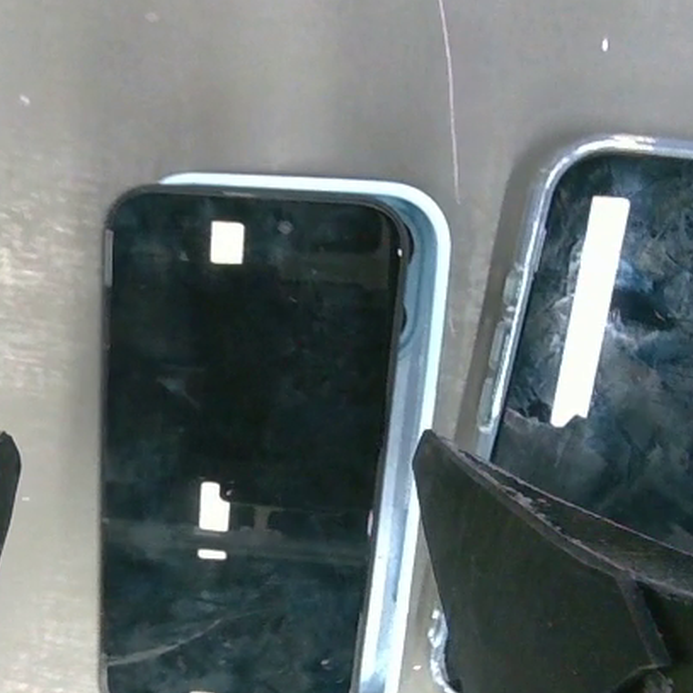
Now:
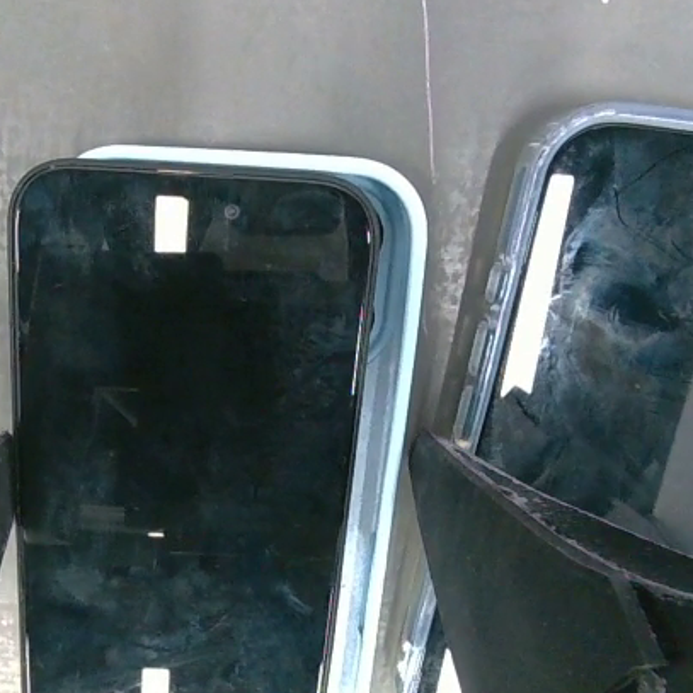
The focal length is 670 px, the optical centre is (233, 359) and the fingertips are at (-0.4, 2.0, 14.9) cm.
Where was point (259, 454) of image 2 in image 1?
[306, 432]
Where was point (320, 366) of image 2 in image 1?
[359, 357]
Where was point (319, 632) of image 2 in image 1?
[357, 594]
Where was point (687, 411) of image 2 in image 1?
[687, 402]
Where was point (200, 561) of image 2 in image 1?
[253, 524]
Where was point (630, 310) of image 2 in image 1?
[631, 312]
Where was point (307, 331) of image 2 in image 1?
[347, 327]
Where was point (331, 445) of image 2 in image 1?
[368, 426]
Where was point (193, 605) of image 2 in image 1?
[247, 564]
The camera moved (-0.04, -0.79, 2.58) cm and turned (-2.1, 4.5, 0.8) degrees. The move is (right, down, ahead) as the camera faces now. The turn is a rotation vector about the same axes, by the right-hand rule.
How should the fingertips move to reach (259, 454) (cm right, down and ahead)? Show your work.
Match in image 1: (306, 432)
Lens distortion: small
Corrected for the turn = (306, 432) rotated by (2.1, -4.5, -0.8) degrees = (254, 406)
Parallax in y = 406 − 454 = -48 px
Pixels from centre = 406 − 359 = 47 px
Depth = (focal length × move down − pixels from centre × move ahead) / parallax = (670 × (-0.79) − 47 × 2.58) / (-48) = (-529.3 − 121.26) / (-48) = -650.56 / (-48) = 13.6 cm
Right of the camera = (x − centre x) × depth / focal length = (259 − 233) × 13.6 / 670 = 0.5 cm
Down from the camera = (y − centre y) × depth / focal length = (454 − 359) × 13.6 / 670 = 1.9 cm
Offset = (right, down, depth) − fingertips = (0.5, 1.9, 13.6) − (-0.4, 2.0, 14.9) = (0.9, -0.1, -1.3) cm
Would closing now pinch that exact spot? maybe
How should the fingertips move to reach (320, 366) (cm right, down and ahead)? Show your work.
Match in image 1: (359, 357)
Lens distortion: small
Corrected for the turn = (359, 357) rotated by (2.1, -4.5, -0.8) degrees = (305, 331)
Parallax in y = 331 − 366 = -35 px
Pixels from centre = 331 − 359 = -28 px
Depth = (focal length × move down − pixels from centre × move ahead) / parallax = (670 × (-0.79) − (-28) × 2.58) / (-35) = (-529.3 − (-72.24)) / (-35) = -457.06 / (-35) = 13.1 cm
Right of the camera = (x − centre x) × depth / focal length = (320 − 233) × 13.1 / 670 = 1.7 cm
Down from the camera = (y − centre y) × depth / focal length = (366 − 359) × 13.1 / 670 = 0.1 cm
Offset = (right, down, depth) − fingertips = (1.7, 0.1, 13.1) − (-0.4, 2.0, 14.9) = (2.1, -1.9, -1.8) cm
Would closing now pinch that exact spot? no
